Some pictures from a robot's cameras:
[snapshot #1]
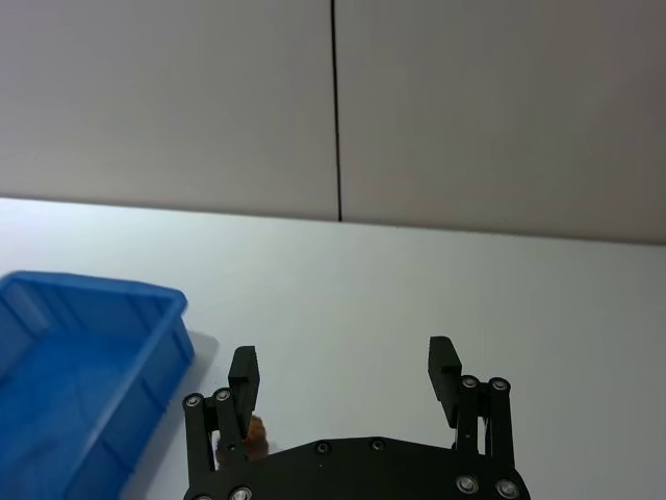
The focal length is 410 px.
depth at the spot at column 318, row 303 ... 42.0 cm
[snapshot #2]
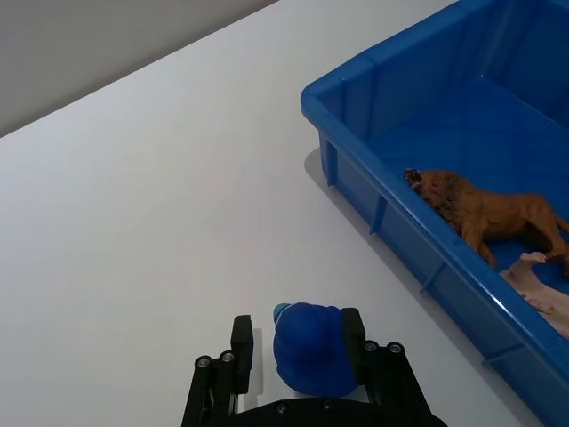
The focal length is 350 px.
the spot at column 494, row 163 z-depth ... 23.4 cm
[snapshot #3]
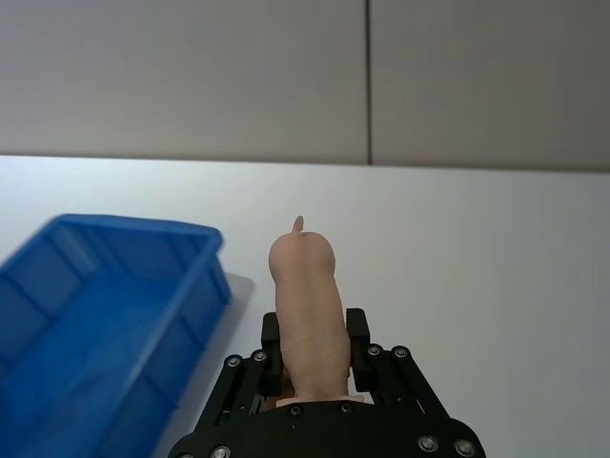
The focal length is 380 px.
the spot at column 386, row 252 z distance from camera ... 36.1 cm
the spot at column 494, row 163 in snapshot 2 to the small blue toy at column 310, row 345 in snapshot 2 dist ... 17.8 cm
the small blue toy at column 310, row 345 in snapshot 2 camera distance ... 15.1 cm
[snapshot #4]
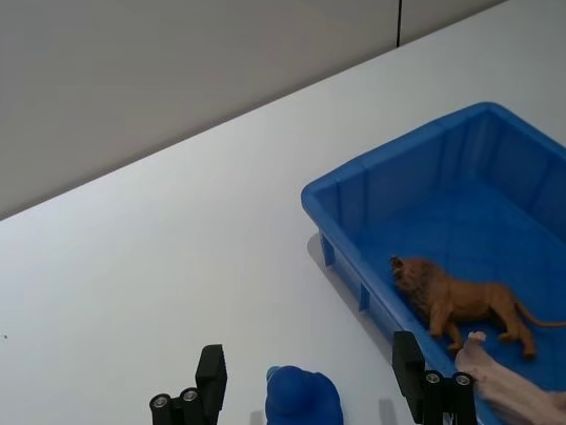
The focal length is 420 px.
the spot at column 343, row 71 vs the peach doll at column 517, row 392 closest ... The peach doll at column 517, row 392
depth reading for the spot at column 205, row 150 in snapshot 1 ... 49.7 cm
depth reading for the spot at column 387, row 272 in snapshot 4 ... 30.6 cm
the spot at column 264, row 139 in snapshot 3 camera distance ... 48.9 cm
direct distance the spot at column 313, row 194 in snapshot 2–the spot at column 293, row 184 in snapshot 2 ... 1.6 cm
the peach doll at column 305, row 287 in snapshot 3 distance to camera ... 16.0 cm
